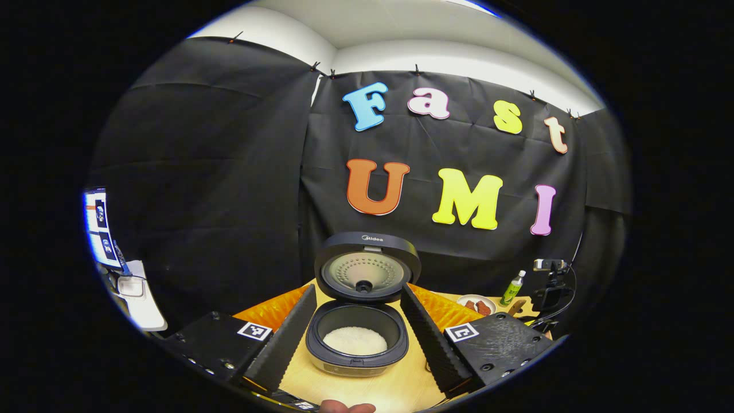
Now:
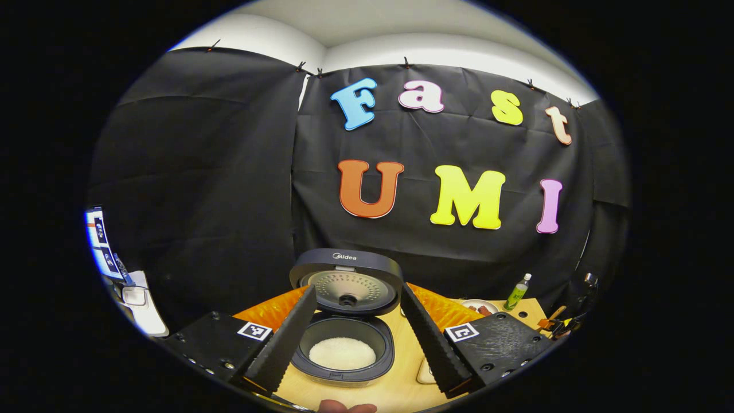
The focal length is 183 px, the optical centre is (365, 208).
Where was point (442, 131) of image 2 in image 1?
[447, 137]
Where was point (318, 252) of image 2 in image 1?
[346, 235]
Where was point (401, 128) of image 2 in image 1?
[409, 132]
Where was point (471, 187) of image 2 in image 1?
[471, 189]
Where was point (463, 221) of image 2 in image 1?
[462, 221]
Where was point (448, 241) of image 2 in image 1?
[448, 239]
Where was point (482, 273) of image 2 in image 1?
[479, 270]
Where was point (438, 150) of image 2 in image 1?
[442, 154]
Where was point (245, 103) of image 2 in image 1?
[262, 97]
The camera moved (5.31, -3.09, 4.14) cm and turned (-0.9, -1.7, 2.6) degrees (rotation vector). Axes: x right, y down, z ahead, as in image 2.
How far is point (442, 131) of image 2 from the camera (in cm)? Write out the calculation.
In image 1: (447, 137)
Lens distortion: too large to triangulate
Estimated depth: about 71.4 cm
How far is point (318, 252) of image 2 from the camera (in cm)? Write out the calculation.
In image 1: (346, 235)
Lens distortion: too large to triangulate
Estimated depth: about 26.7 cm
